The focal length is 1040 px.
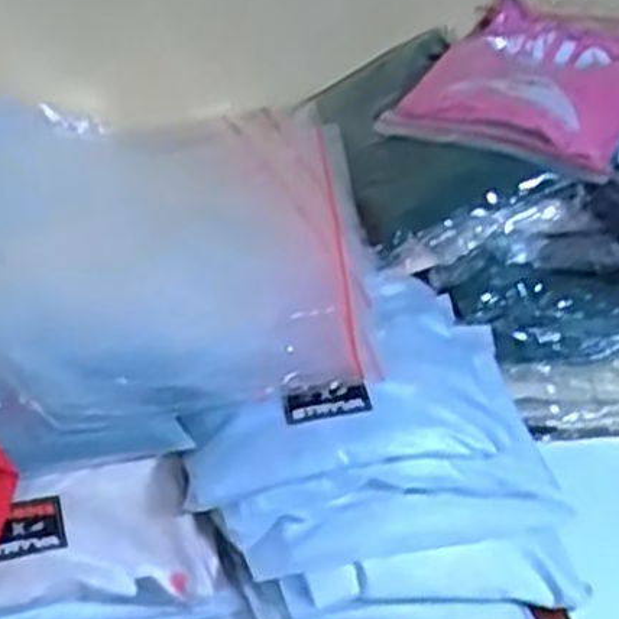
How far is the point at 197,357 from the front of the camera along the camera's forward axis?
70.7cm

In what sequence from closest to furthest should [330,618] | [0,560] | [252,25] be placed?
[0,560]
[330,618]
[252,25]

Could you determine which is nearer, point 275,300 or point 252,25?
point 275,300

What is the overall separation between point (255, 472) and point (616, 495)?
1.156 ft

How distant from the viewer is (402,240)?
2.730ft

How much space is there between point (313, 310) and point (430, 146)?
0.658 ft

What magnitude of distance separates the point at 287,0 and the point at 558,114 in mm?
600

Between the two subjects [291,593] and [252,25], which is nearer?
[291,593]

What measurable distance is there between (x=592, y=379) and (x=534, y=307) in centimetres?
9.2

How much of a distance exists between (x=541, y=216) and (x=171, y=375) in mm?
346

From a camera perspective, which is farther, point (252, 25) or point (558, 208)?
point (252, 25)

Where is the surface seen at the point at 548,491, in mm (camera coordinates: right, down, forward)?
(167, 127, 731)

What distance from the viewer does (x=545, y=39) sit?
1.007 m

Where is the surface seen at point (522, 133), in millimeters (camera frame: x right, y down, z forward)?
(176, -145, 873)

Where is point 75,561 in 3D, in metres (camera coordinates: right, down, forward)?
(-0.143, 0.155, 0.633)

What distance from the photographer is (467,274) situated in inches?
34.00

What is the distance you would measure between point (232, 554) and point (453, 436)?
0.564 feet

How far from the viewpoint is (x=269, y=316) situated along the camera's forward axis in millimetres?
731

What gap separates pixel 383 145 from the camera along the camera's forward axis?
87.5 centimetres

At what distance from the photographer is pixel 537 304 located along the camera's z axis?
879mm

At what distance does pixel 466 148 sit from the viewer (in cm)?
86.0

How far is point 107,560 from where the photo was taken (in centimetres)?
63.5

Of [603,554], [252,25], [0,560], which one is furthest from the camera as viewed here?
[252,25]
